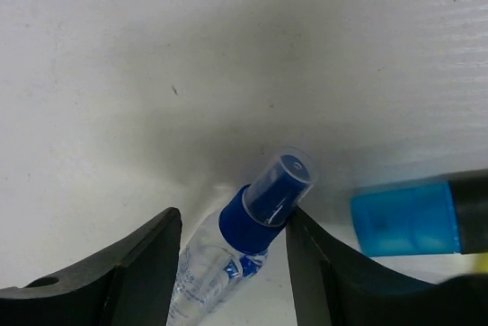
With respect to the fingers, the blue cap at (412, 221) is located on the right.
